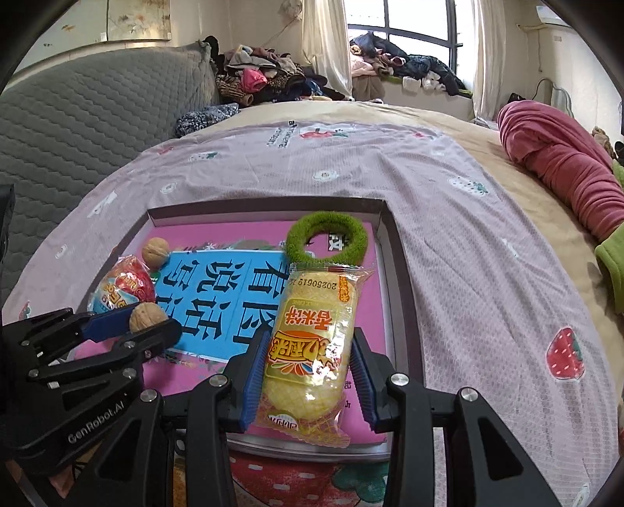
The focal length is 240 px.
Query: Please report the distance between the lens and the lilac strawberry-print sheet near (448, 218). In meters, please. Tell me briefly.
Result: The lilac strawberry-print sheet near (448, 218) appears at a camera distance of 0.252 m.
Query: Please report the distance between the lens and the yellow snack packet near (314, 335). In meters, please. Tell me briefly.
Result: The yellow snack packet near (314, 335) appears at a camera distance of 0.104 m.
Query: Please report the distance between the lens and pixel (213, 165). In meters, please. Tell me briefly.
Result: Pixel (213, 165) appears at a camera distance of 0.393 m.
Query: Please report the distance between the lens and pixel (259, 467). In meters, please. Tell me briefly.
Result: Pixel (259, 467) appears at a camera distance of 0.107 m.
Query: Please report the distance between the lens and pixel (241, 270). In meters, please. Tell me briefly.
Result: Pixel (241, 270) appears at a camera distance of 0.216 m.
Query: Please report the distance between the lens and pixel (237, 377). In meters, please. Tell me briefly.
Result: Pixel (237, 377) appears at a camera distance of 0.078 m.
